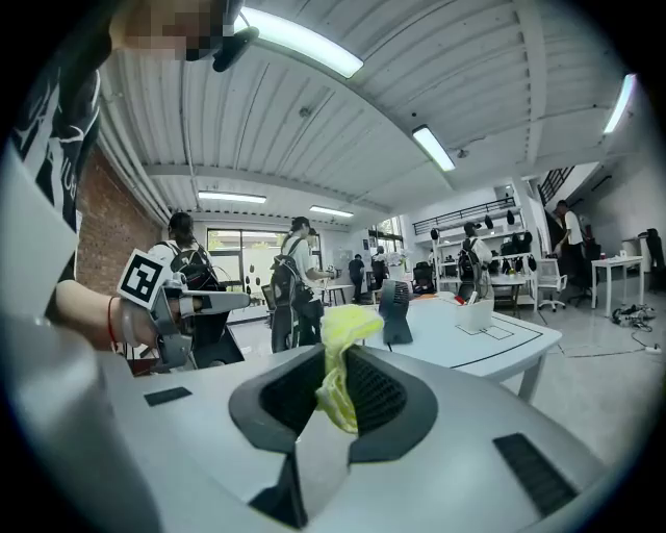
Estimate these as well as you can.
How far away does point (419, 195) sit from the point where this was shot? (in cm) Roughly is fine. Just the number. 362
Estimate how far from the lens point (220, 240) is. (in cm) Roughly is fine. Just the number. 353
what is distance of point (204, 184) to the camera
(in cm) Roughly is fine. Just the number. 221
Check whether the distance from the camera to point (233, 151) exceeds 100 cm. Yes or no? yes
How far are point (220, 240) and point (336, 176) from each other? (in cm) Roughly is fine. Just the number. 332
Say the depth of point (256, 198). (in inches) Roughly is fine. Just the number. 99
